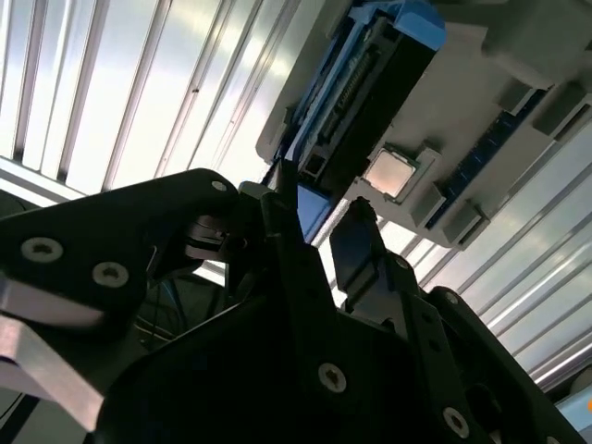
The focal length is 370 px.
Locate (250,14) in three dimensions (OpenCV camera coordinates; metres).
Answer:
(-0.032, -0.145, 0.258)

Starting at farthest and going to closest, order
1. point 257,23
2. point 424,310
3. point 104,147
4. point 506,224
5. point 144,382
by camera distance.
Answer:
1. point 506,224
2. point 104,147
3. point 257,23
4. point 424,310
5. point 144,382

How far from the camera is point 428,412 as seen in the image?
0.071m

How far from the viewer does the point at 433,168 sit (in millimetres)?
294

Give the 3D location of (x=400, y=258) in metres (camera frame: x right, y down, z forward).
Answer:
(0.037, 0.014, 0.129)

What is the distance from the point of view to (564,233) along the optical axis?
339mm

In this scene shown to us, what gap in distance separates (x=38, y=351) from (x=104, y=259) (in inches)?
0.77

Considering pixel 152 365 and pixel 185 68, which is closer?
pixel 152 365

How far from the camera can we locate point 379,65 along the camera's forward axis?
0.129 m

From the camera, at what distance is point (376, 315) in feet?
0.376

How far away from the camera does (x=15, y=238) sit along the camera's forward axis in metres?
0.067

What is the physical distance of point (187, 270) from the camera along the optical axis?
0.350 ft

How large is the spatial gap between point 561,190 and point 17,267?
38.1cm

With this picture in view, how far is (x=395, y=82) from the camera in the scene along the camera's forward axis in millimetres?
132

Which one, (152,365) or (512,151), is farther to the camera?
(512,151)

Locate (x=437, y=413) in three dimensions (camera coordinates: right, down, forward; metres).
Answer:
(0.027, 0.037, 0.070)

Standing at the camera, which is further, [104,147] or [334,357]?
[104,147]

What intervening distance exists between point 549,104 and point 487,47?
175 millimetres

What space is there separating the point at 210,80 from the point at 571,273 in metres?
0.387

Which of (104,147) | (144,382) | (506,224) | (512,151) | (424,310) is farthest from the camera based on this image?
(506,224)

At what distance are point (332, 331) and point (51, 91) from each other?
1.060ft

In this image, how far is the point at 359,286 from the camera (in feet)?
0.426

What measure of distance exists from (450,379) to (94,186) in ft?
1.131
